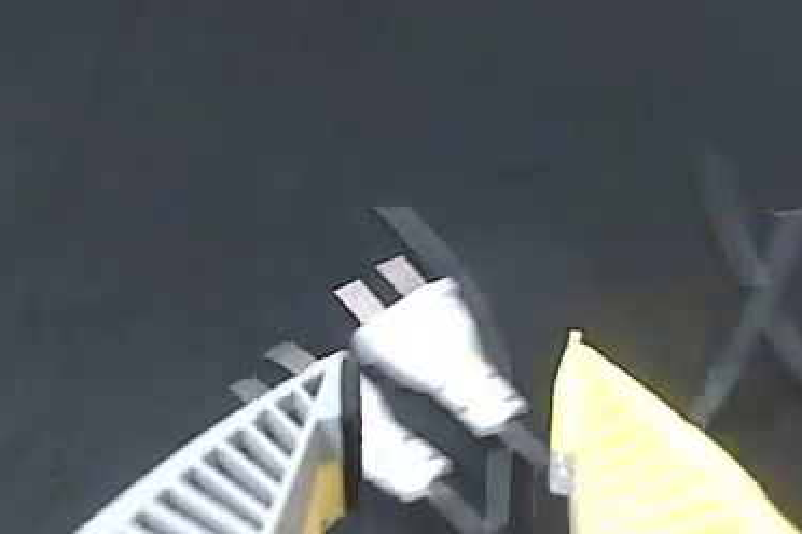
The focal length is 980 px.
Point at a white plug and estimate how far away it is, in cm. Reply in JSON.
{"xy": [421, 341], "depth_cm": 23.2}
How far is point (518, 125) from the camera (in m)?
0.291
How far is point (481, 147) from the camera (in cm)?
28.5
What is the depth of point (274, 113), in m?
0.285
